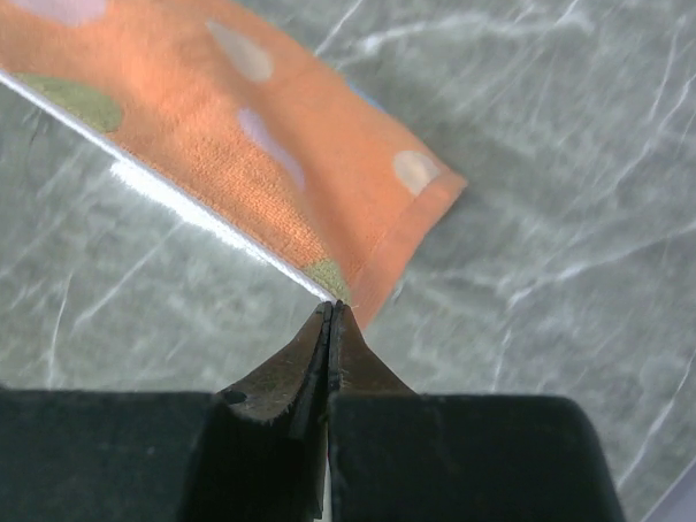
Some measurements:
Between the spot at pixel (627, 260) and the spot at pixel (77, 156), the object deeper in the scene is the spot at pixel (77, 156).
In terms of distance to the camera, between the spot at pixel (587, 327) and the spot at pixel (408, 482) the larger belongs to the spot at pixel (587, 327).
The distance between the lens and the spot at pixel (252, 386) is 8.1 centimeters.
